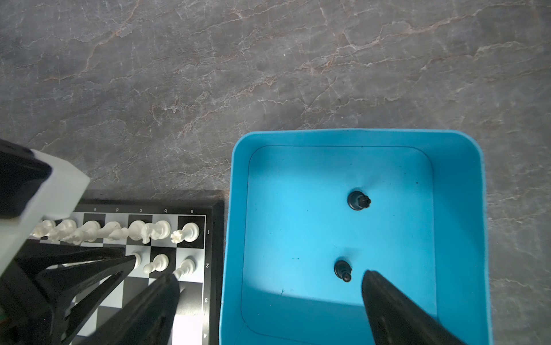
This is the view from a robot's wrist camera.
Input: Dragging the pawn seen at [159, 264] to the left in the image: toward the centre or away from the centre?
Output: away from the centre
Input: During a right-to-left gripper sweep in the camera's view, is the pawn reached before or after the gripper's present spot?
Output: after
